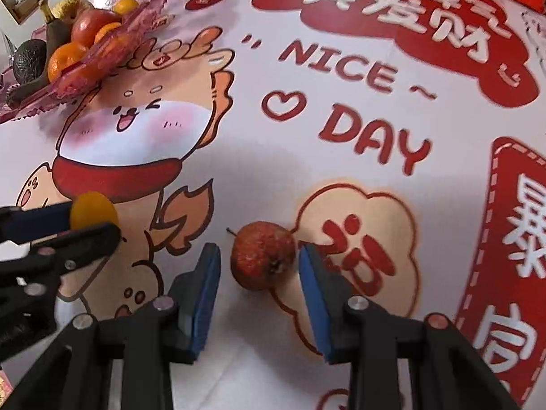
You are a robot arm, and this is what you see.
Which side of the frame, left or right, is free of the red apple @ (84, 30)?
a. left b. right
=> b.
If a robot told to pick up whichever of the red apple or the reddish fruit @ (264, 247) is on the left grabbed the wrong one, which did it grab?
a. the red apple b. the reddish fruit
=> b.
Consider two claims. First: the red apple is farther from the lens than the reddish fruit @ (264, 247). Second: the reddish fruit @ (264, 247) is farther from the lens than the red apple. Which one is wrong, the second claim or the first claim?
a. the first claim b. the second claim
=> b.
